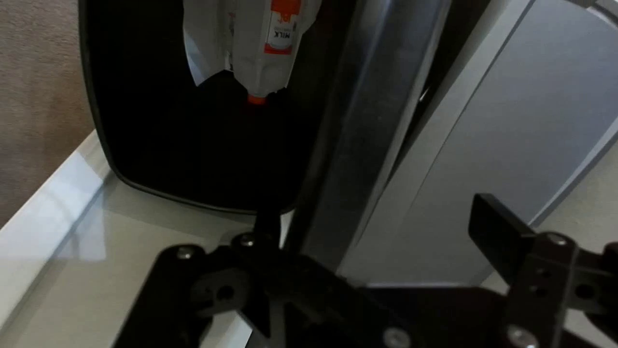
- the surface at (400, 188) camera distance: 42.9 cm
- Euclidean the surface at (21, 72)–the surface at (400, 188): 97.9 cm
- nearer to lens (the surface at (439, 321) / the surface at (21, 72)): the surface at (439, 321)
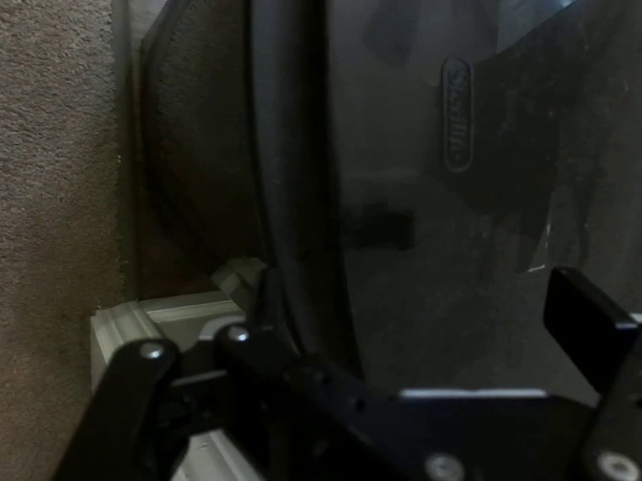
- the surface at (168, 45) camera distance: 62.8 cm
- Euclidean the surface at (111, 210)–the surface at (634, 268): 61.3 cm
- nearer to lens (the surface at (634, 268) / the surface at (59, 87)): the surface at (634, 268)
